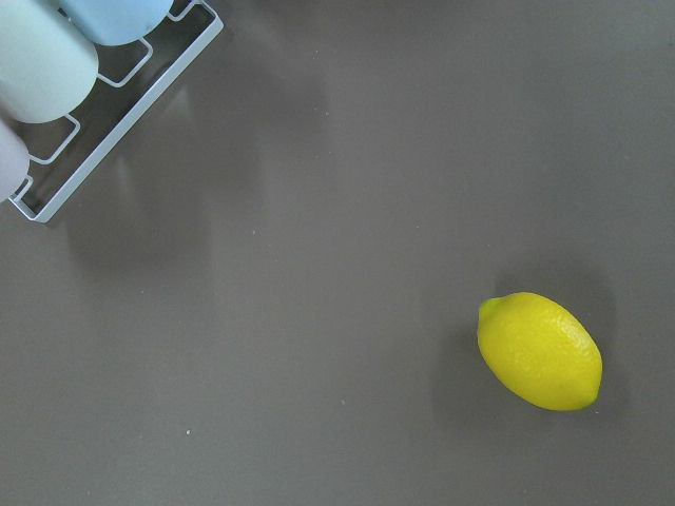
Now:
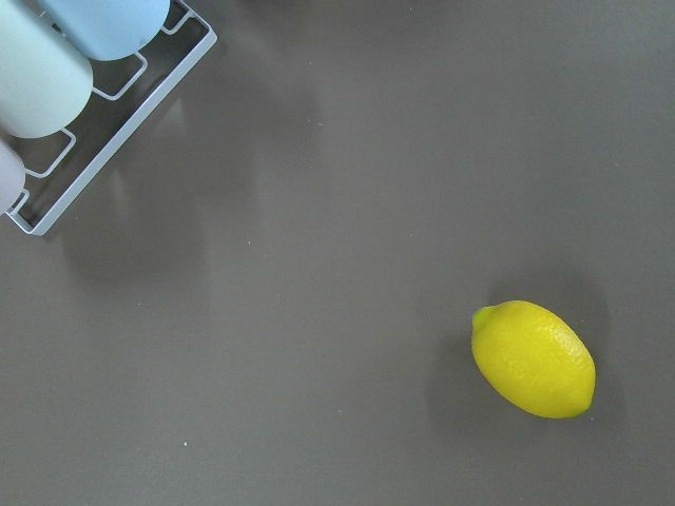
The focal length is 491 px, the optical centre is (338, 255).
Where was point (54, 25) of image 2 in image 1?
[60, 10]
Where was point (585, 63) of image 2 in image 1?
[595, 55]
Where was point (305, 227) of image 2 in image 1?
[310, 216]
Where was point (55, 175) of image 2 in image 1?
[59, 162]
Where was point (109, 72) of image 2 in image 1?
[114, 58]
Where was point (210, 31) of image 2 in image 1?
[216, 18]
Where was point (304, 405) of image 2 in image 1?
[307, 395]
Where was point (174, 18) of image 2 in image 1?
[180, 5]
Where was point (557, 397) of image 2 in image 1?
[563, 390]
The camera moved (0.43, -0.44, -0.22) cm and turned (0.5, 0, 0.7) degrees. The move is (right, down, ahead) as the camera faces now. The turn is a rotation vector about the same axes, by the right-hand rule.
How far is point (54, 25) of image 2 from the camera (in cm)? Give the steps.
Same point in image 1: (60, 10)
Lens distortion: small
Without the rotation = (60, 10) rotated by (-0.5, 0, -0.7) degrees = (58, 19)
Disparity in y = 19 - 25 = -6 px, too small to triangulate
Depth by eye ~ 33.0 cm
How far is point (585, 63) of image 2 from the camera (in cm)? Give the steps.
Same point in image 1: (595, 55)
Lens distortion: small
Without the rotation = (595, 55) rotated by (-0.5, 0, -0.7) degrees = (592, 57)
Disparity in x = 592 - 585 = 7 px, too small to triangulate
Depth by eye ~ 37.8 cm
